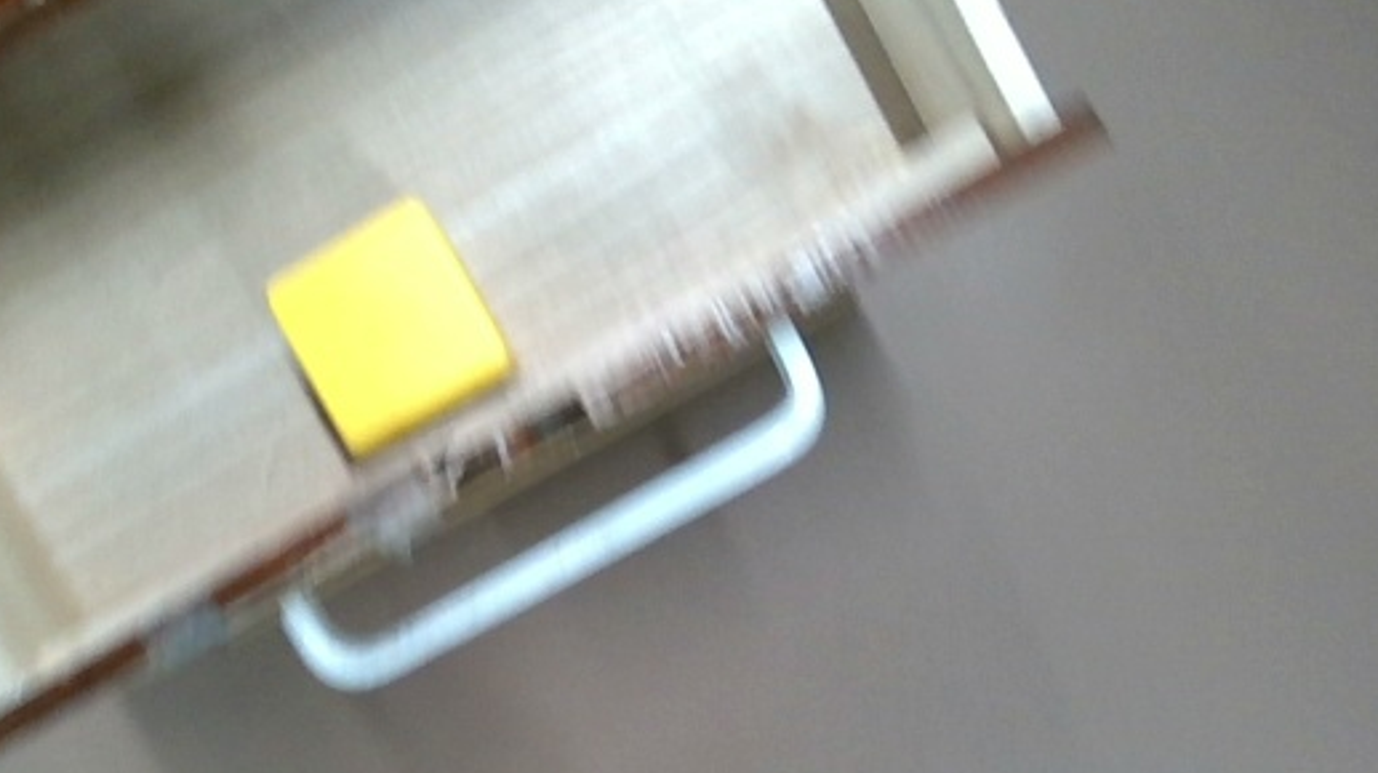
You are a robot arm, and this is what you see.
If this photo were flipped upside down, would the handle seen at (587, 558) appear below the block seen at (390, 321)? Answer in JSON.
=> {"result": "no"}
Sliding the camera sideways to centre the block seen at (390, 321), which way should it move, left or right? Answer in JSON.
=> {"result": "left"}
Working up from the photo's lower edge, would the block seen at (390, 321) be met sooner than the handle seen at (587, 558)? Answer in JSON.
=> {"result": "no"}
